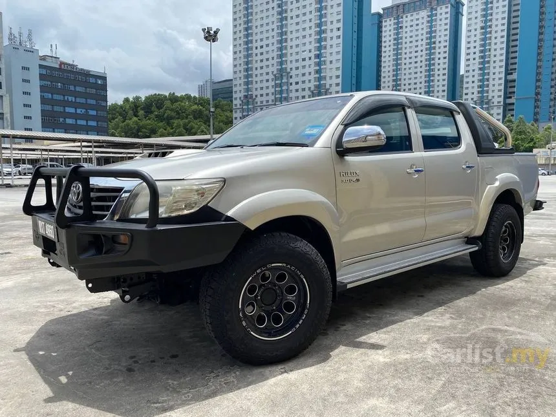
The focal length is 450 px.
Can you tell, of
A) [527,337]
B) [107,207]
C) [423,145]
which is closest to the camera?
[107,207]

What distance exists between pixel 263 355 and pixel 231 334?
0.28 m

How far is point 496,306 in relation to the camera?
12.7 ft

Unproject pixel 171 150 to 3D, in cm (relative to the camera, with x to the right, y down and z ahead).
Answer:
(-82, -44, 347)

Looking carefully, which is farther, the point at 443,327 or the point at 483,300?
the point at 483,300

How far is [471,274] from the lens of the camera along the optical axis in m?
5.05

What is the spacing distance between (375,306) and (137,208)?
2324 millimetres

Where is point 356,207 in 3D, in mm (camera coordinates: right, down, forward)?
(561, -5, 3219)

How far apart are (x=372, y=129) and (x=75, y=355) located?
250 cm

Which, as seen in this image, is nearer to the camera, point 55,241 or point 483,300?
point 55,241

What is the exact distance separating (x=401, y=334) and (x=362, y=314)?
0.51m

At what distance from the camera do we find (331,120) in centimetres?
330

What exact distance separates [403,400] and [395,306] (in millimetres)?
1620

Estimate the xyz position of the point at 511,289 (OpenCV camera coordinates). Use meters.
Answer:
(2.27, 0.79, 4.38)

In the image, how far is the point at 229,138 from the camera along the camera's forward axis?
4.01 metres

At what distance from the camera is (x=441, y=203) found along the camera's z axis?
3990 millimetres

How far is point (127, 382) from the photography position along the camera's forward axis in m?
2.60

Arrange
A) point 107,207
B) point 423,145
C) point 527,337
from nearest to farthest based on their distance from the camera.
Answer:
point 107,207 < point 527,337 < point 423,145

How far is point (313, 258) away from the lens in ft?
9.24

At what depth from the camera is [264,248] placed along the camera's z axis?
2633mm

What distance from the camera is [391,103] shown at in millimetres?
3771

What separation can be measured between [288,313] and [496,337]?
152cm

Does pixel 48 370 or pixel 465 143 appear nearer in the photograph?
pixel 48 370
